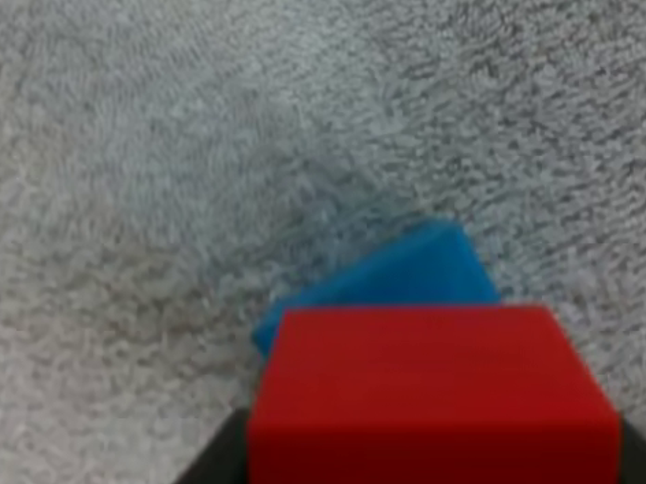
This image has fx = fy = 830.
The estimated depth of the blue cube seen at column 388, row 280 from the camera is 13.4 cm.
